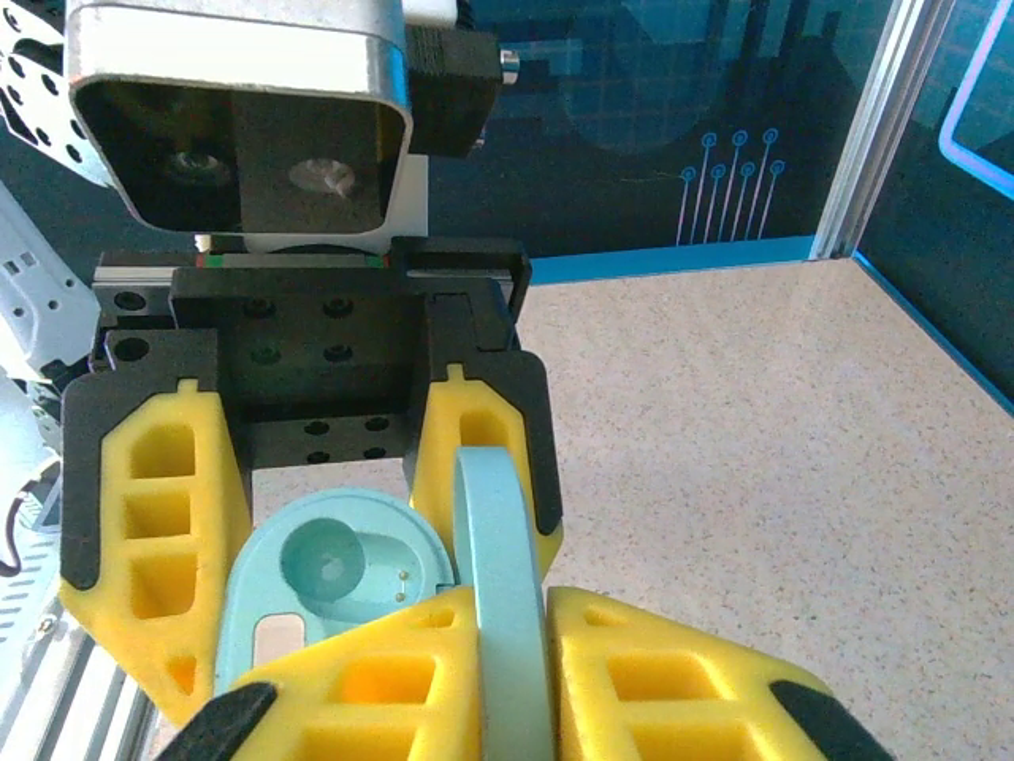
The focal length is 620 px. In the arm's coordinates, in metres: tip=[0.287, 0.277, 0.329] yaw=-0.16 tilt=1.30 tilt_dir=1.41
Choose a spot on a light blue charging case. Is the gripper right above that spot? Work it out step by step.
Light blue charging case: pixel (343, 558)
Where the gripper would land: (518, 617)
Error right in the image ≈ -0.032 m
Error up in the image ≈ 0.018 m
Image right, in the arm's axes = (cos(yaw), sin(yaw)) = (cos(-0.16), sin(-0.16)) = (0.987, -0.159)
Image up, in the arm's axes = (-sin(yaw), cos(yaw)) = (0.159, 0.987)
Move = error right × image right + error up × image up = -0.032 × (0.987, -0.159) + 0.018 × (0.159, 0.987) = (-0.029, 0.023) m
Target = tip + move = (0.287, 0.277) + (-0.029, 0.023) = (0.258, 0.300) m
Distance to move = √((-0.029)² + 0.023²) = 0.037 m
Lined up (within 0.02 m)? 0.037 ≥ 0.02, so no
